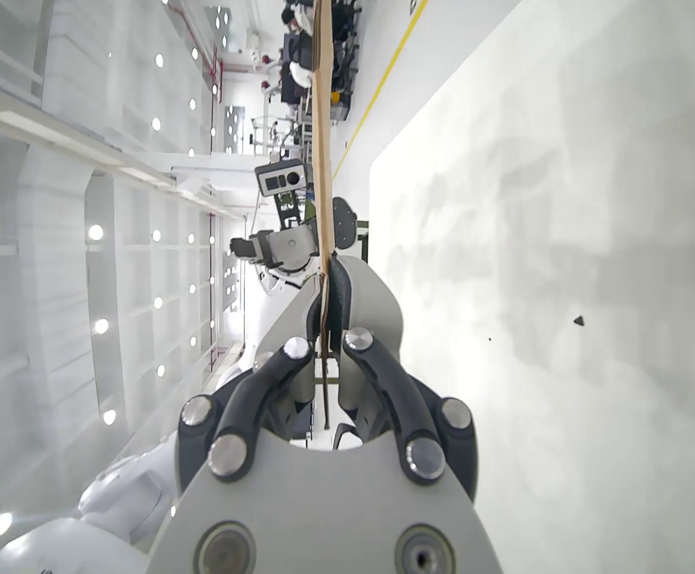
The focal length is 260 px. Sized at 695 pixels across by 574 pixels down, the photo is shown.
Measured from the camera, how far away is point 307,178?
0.352m

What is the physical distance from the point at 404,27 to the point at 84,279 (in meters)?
4.825

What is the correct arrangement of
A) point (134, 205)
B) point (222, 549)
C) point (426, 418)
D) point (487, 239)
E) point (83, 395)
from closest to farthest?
point (222, 549)
point (426, 418)
point (487, 239)
point (83, 395)
point (134, 205)

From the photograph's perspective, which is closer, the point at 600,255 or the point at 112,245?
the point at 600,255

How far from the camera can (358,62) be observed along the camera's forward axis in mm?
2571

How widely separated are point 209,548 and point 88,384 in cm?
521.4

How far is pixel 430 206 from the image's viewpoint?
39.3 cm

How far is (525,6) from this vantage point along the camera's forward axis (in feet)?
0.664

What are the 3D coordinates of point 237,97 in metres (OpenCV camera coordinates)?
(-2.440, -4.196, 5.426)

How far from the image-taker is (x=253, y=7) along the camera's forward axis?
423.1 centimetres

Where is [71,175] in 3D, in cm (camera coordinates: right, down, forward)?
(-374.3, -149.4, 316.3)

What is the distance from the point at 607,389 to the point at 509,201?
0.564 feet

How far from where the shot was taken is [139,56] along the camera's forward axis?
377.3 cm

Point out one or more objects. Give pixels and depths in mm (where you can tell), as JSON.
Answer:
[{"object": "desk", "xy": [545, 214], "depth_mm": 209}, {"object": "carton", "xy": [321, 159]}]

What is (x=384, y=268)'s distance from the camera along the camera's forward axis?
1.925 ft

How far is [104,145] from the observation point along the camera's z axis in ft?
10.088

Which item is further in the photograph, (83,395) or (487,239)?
(83,395)

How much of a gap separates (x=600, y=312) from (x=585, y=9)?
0.218 metres
